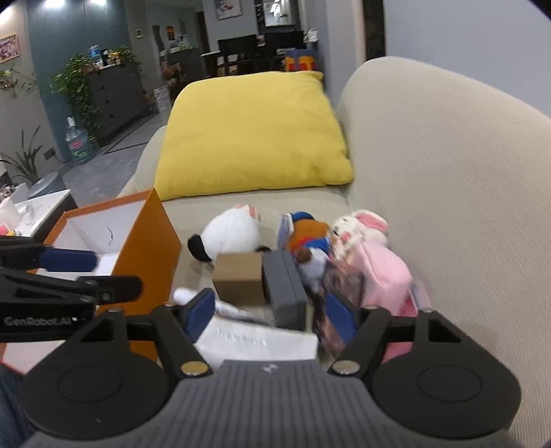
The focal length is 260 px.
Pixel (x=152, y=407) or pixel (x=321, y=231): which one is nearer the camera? pixel (x=152, y=407)
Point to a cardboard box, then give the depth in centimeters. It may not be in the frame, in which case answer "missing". (x=239, y=279), 26.6 cm
